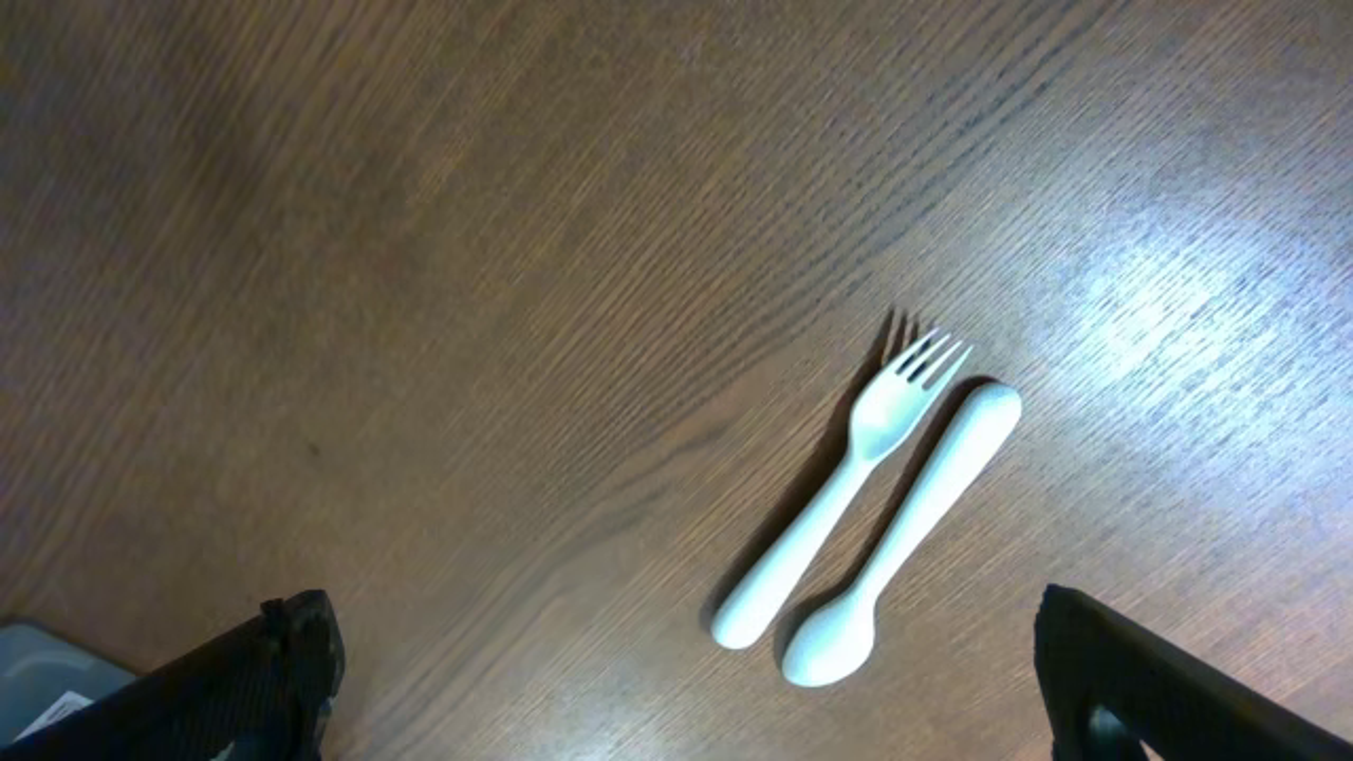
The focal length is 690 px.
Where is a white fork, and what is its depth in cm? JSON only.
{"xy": [895, 400], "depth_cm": 25.4}
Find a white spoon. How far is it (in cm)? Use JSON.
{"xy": [833, 637], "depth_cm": 29.1}
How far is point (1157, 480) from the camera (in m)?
0.273
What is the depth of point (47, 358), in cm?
25.5
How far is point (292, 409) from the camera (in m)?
0.262
